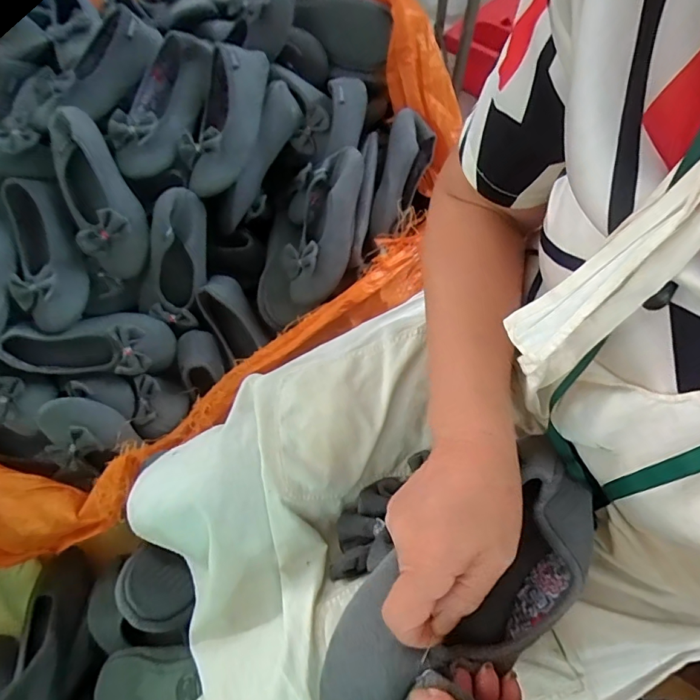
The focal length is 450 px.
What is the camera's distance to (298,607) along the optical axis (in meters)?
0.326

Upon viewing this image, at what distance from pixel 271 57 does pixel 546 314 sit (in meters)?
0.714

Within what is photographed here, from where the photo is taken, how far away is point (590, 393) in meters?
0.261

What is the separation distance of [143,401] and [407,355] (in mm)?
472

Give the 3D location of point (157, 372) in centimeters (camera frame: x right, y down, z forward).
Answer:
(-30.7, 3.6, 71.8)

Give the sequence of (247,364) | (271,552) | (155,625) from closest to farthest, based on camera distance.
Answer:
(271,552) < (155,625) < (247,364)

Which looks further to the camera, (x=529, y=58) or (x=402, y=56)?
(x=402, y=56)

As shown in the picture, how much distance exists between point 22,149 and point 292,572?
71.7cm

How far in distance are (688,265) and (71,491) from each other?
2.319 feet

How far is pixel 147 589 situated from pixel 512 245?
0.519 metres

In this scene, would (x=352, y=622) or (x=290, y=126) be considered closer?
(x=352, y=622)

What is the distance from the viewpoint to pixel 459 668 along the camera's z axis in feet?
0.858

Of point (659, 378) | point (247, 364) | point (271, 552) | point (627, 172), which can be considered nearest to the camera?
point (627, 172)

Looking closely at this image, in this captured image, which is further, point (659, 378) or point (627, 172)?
point (659, 378)

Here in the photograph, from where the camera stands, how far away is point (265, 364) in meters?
0.602

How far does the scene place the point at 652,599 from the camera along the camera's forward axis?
322 millimetres

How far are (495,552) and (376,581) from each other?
93mm

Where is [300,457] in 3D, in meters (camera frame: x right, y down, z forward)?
(-0.039, 0.086, 0.360)

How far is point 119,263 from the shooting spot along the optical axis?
668 mm

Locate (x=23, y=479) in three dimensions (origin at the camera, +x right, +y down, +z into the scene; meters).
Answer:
(-0.452, 0.179, 0.624)

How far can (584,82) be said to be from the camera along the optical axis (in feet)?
0.598

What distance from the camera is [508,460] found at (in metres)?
0.272

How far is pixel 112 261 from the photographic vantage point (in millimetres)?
666
